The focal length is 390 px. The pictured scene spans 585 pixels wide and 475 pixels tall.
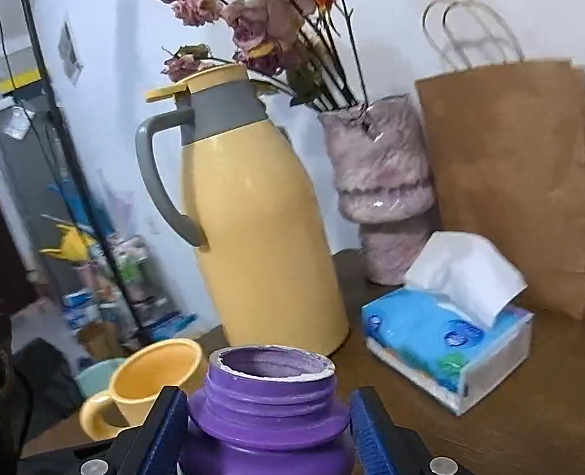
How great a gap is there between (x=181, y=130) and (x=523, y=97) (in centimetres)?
33.4

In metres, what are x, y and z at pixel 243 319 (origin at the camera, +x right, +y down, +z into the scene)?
(-0.049, 0.081, 0.373)

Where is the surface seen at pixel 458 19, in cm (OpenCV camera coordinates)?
(19.9, -26.6, 37.6)

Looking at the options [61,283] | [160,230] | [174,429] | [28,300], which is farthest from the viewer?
[28,300]

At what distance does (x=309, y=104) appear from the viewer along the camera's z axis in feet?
1.55

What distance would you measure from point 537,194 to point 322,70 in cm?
27.8

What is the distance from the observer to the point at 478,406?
0.27 m

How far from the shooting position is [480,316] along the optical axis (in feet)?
0.91

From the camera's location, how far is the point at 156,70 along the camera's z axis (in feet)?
3.21

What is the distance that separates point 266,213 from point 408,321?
157 millimetres

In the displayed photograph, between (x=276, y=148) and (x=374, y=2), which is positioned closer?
(x=276, y=148)

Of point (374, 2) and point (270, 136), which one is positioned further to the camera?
point (374, 2)

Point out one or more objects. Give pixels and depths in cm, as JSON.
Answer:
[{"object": "bottle", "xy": [268, 469], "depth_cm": 9.5}]

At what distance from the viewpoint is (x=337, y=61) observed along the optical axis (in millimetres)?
390

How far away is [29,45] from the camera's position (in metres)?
2.31

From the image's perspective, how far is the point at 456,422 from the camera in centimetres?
26.3

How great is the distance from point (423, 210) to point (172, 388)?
411mm

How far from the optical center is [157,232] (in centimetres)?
155.6
